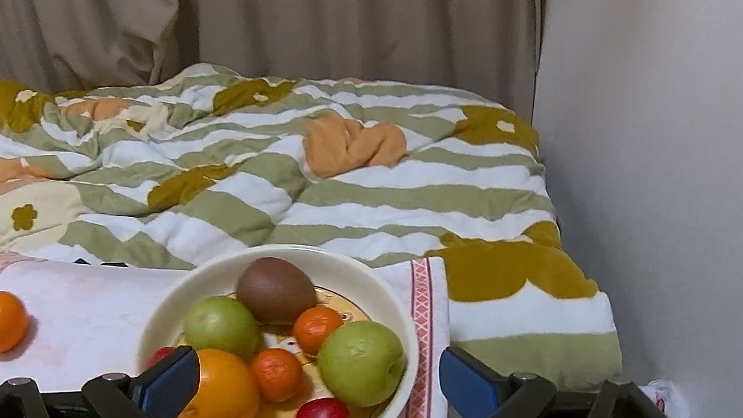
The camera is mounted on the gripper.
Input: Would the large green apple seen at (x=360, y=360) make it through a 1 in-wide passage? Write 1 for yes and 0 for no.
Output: 0
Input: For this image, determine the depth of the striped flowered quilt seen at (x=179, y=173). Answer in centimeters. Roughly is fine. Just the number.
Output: 88
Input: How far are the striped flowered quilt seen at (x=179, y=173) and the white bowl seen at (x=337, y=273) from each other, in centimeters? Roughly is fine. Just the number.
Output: 63
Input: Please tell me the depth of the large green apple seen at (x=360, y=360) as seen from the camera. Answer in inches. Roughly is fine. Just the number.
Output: 10
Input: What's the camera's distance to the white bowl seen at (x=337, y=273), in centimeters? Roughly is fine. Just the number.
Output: 35
